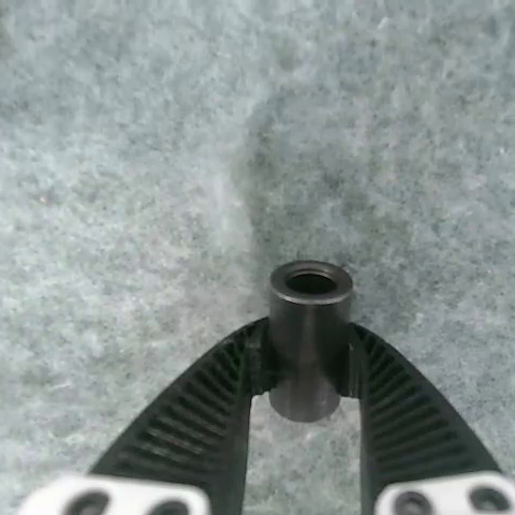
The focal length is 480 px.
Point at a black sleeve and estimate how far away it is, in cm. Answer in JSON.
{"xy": [309, 322], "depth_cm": 10.5}
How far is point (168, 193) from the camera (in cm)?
12.3
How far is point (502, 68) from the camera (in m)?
0.114
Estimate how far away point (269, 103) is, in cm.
11.7
